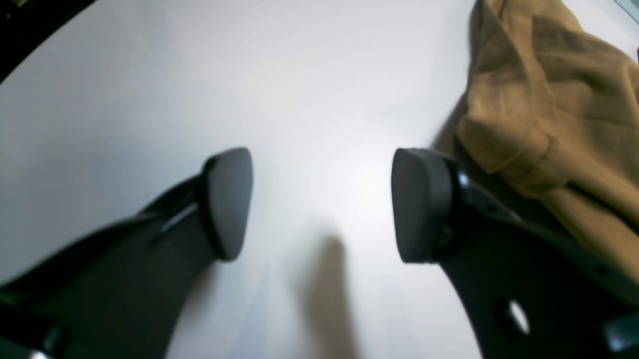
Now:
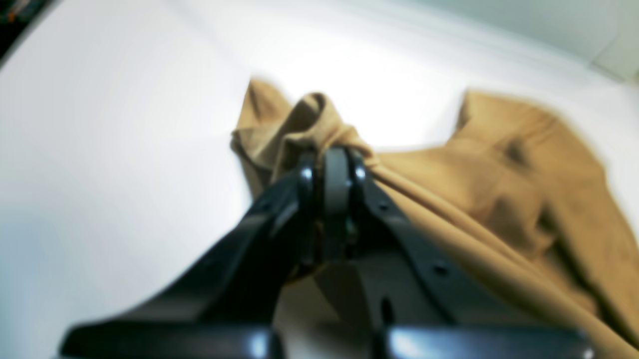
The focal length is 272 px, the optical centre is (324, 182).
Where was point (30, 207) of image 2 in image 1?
[239, 94]
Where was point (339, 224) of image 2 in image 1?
moved
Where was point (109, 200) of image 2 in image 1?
[322, 111]
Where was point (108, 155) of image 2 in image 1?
[322, 58]
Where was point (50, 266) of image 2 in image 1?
[256, 168]
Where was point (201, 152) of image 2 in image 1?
[427, 84]
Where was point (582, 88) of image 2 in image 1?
out of view
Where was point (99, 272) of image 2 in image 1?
[307, 192]
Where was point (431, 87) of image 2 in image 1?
out of view
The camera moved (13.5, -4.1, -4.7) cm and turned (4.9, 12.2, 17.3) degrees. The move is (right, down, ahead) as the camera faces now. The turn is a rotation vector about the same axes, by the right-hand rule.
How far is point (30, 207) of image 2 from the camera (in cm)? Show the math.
Match in image 1: (239, 94)
Lens distortion: too large to triangulate
Depth: about 22.4 cm
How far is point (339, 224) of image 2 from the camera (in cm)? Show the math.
Match in image 1: it moved, so can't triangulate
Depth: about 10.1 cm
